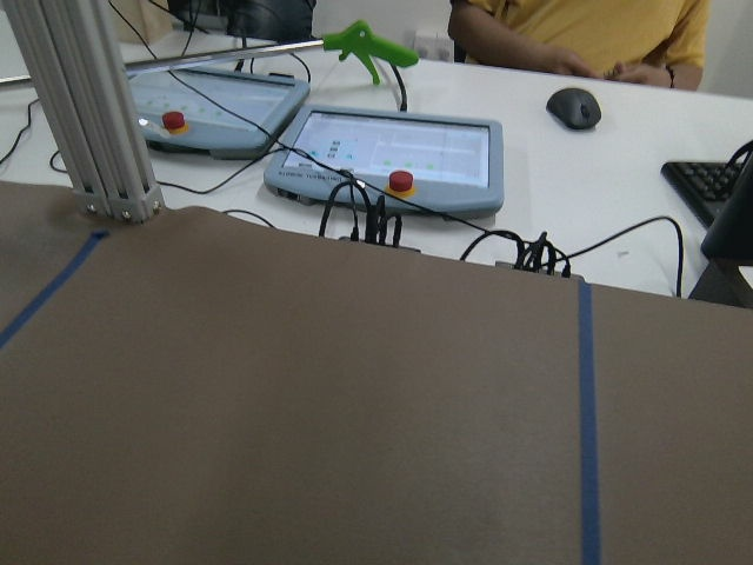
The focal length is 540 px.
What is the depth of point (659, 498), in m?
0.311
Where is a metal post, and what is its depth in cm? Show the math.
Position in the image: (101, 117)
Endpoints: (47, 120), (130, 88)
Apparent size = √((130 − 47)² + (120 − 88)²) = 89 px
True size ≈ 7.1 cm
Depth = focal length × true size / apparent size = 540 × 7.1 / 89 = 43.1 cm
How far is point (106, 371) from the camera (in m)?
0.362
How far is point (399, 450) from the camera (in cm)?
32.8
